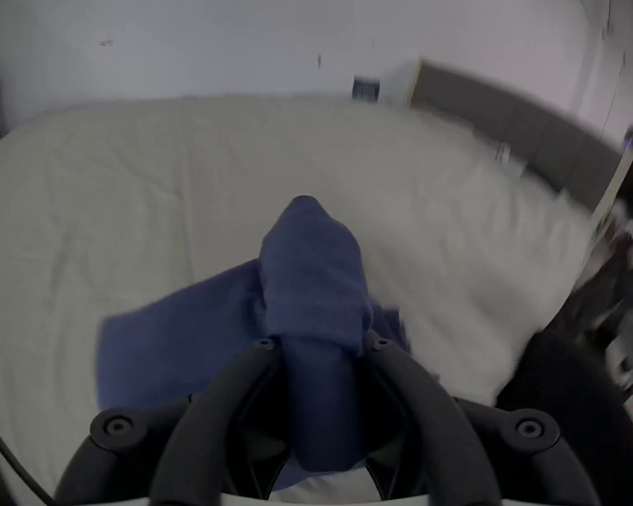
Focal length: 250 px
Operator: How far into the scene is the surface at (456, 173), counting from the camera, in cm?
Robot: Estimated at 44.7 cm.
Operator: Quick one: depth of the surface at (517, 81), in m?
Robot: That's 0.702 m.
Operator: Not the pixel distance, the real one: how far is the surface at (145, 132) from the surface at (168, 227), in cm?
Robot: Roughly 32.9 cm in a straight line.
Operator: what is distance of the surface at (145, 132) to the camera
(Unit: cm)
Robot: Estimated at 40.5 cm.
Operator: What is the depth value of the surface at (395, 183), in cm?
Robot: Approximately 37.7 cm.
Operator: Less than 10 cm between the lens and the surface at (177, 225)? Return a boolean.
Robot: False
